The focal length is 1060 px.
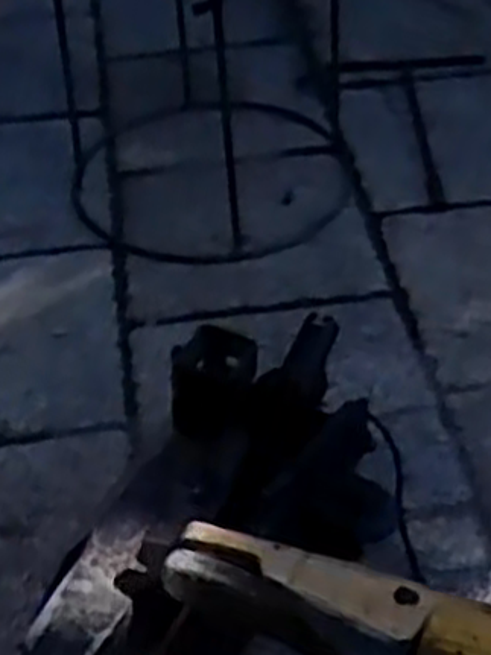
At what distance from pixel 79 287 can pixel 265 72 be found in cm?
37.9

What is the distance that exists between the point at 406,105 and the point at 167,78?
27.5 cm

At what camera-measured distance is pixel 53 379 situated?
87.9cm

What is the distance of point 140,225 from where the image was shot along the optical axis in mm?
1032

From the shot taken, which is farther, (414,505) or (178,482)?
(414,505)

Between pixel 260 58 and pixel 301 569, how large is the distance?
0.825 metres

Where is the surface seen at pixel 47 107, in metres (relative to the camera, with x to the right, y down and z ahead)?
(-0.214, -0.237, 1.166)

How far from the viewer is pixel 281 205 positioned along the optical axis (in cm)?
106.6

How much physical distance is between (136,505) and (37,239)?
51.9 centimetres

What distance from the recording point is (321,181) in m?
1.084

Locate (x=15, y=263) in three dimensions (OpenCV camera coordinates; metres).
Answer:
(-0.218, -0.060, 1.008)

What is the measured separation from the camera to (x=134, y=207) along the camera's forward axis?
1.059 meters

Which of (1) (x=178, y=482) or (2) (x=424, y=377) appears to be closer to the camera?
(1) (x=178, y=482)

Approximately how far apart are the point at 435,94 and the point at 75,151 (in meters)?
0.390

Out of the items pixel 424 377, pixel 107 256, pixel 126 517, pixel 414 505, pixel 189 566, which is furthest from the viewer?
pixel 107 256

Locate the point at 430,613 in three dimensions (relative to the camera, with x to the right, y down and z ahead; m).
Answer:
(0.086, 0.132, 0.481)

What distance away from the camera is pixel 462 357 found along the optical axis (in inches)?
35.12

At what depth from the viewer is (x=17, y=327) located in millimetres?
937

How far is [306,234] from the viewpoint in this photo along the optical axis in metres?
1.036

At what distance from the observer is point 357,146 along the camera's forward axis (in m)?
1.108

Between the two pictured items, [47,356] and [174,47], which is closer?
[47,356]

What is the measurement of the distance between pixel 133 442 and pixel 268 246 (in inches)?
10.81

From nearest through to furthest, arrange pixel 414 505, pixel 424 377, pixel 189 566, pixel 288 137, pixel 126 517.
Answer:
pixel 189 566 < pixel 126 517 < pixel 414 505 < pixel 424 377 < pixel 288 137
